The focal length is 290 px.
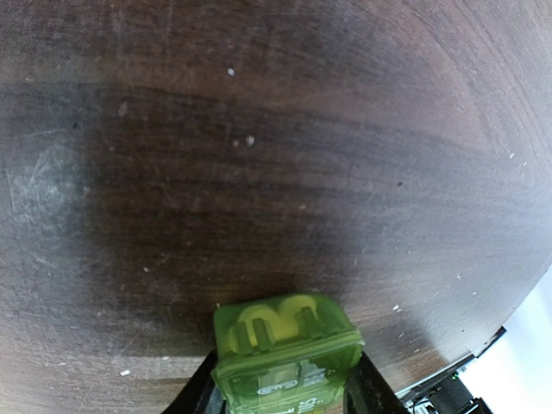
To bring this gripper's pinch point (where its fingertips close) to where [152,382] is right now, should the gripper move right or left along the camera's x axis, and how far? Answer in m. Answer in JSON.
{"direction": "left", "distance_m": 0.053}

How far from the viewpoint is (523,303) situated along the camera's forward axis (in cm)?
41.3

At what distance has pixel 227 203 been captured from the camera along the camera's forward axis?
2.51 inches

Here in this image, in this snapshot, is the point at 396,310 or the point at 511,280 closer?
the point at 396,310

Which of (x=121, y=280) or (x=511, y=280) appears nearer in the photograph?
(x=121, y=280)

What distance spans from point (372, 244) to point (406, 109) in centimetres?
4.5

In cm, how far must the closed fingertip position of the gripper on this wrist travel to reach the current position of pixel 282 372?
2.7

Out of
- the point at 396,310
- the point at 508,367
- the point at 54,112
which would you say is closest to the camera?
the point at 54,112

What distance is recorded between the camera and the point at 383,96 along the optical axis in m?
0.062

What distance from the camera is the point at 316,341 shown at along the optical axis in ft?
0.235

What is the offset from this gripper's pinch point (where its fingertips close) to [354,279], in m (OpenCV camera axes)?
(0.024, -0.030, 0.007)

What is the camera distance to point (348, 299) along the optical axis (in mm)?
107

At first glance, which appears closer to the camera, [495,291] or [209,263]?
[209,263]

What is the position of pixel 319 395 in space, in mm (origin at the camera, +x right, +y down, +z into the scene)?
(12, 61, 86)

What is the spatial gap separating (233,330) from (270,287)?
1.8 centimetres

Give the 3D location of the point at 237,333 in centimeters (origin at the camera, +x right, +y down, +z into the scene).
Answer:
(-1.2, 3.2, 7.4)

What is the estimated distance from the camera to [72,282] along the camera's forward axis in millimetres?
59

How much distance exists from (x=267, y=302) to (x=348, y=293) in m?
0.035

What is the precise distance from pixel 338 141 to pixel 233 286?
0.048 m

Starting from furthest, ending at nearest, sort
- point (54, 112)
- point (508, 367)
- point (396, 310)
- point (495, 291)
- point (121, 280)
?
point (508, 367)
point (495, 291)
point (396, 310)
point (121, 280)
point (54, 112)

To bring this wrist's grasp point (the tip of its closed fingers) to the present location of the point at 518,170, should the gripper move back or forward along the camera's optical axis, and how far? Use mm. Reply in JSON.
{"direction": "forward", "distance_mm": 17}

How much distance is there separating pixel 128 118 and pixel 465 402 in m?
0.514

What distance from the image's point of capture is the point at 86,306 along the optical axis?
64 mm

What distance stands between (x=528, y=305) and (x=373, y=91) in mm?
607

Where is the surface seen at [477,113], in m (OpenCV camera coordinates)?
(0.064, -0.034, 0.078)

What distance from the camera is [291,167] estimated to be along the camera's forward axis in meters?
0.065

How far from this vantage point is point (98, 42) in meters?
0.036
